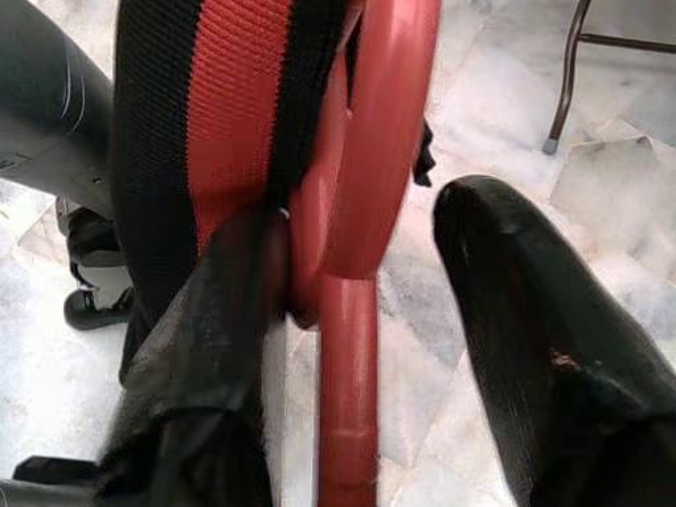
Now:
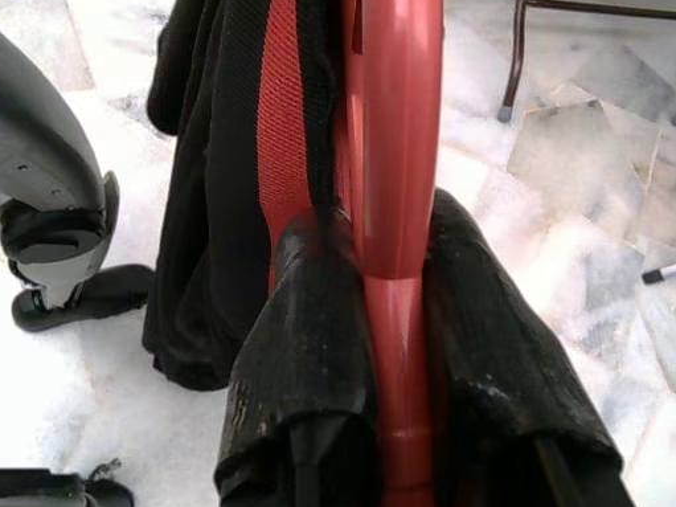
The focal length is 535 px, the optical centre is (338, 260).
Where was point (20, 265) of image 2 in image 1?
[80, 267]
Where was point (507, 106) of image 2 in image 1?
[553, 139]
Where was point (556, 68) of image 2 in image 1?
[605, 103]
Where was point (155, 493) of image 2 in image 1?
hidden
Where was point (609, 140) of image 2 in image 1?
[656, 178]
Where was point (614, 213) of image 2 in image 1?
[659, 252]
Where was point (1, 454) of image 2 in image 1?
[44, 444]
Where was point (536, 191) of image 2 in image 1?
[578, 225]
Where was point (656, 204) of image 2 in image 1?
out of view
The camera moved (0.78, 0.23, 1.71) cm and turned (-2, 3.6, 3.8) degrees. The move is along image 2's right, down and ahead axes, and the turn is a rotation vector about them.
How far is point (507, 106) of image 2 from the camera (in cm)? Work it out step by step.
Same point in image 1: (553, 139)
Lens distortion: small
Corrected for the turn = (553, 139) rotated by (2, -3.6, -3.8) degrees = (508, 109)
Shift in y = 109 - 106 = 3 px, too small to triangulate
Depth ≈ 106.4 cm
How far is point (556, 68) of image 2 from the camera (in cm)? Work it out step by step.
Same point in image 1: (605, 103)
Lens distortion: small
Corrected for the turn = (605, 103) rotated by (2, -3.6, -3.8) degrees = (556, 71)
Shift in y = 71 - 68 = 3 px, too small to triangulate
Depth ≈ 118.2 cm
